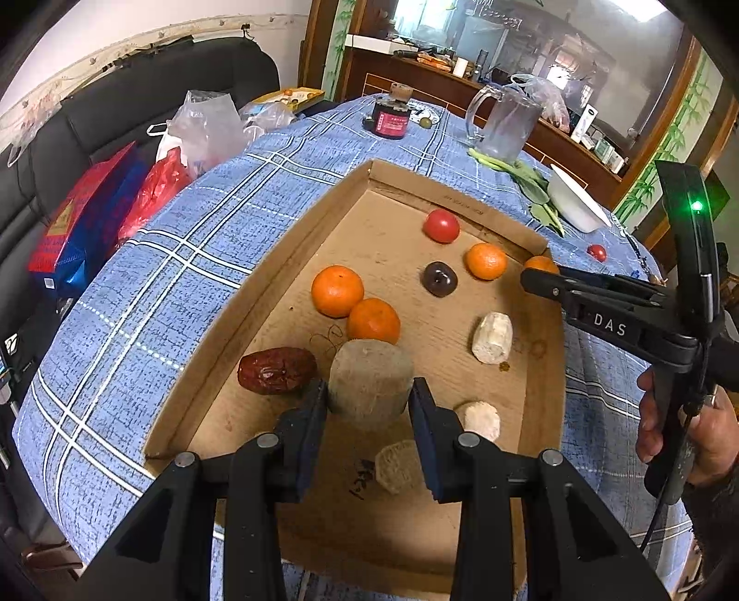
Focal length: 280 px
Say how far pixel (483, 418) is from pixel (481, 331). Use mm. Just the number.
62
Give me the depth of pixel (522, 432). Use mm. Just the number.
168
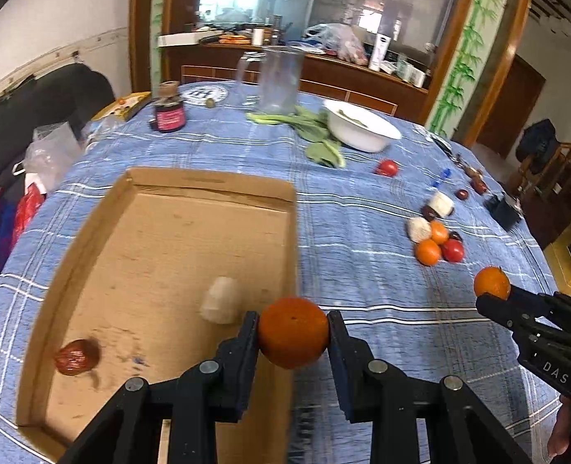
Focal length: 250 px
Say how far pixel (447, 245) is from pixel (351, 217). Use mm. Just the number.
132
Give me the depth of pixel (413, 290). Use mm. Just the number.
243
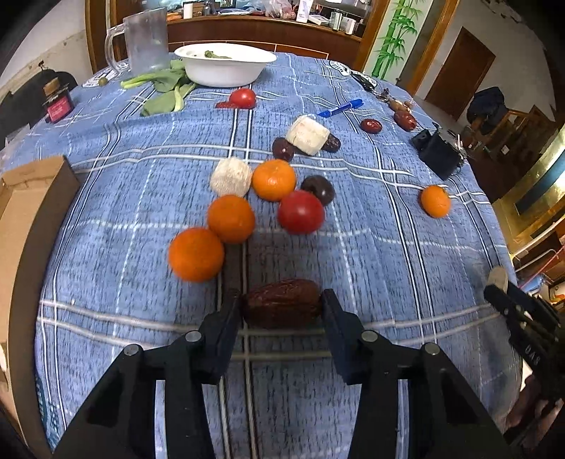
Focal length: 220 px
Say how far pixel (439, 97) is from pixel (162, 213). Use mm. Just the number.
4951
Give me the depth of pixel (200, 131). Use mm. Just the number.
196
